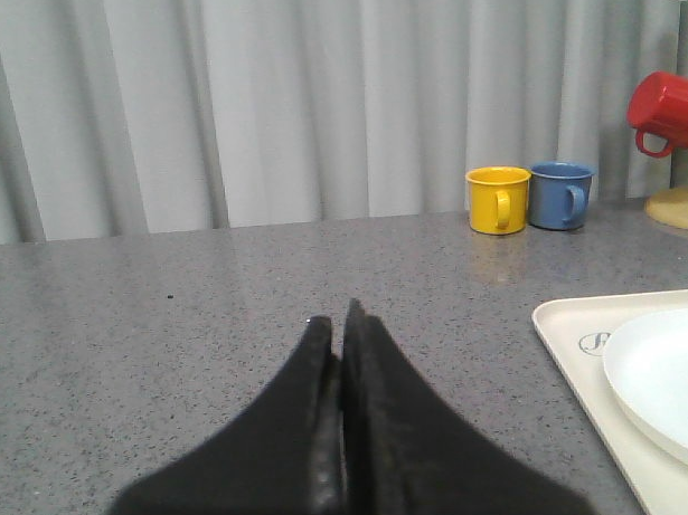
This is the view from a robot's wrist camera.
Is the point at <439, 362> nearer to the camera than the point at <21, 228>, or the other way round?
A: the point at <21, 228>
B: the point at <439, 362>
B: the point at <439, 362>
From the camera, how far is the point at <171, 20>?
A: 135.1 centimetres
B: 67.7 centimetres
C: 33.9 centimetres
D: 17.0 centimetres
B: 67.7 centimetres
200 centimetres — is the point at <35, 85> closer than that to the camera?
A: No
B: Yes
B: Yes
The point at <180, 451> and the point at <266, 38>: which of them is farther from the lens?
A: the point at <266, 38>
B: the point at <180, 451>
A: the point at <266, 38>
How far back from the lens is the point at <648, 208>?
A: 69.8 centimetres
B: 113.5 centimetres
A: 69.8 centimetres
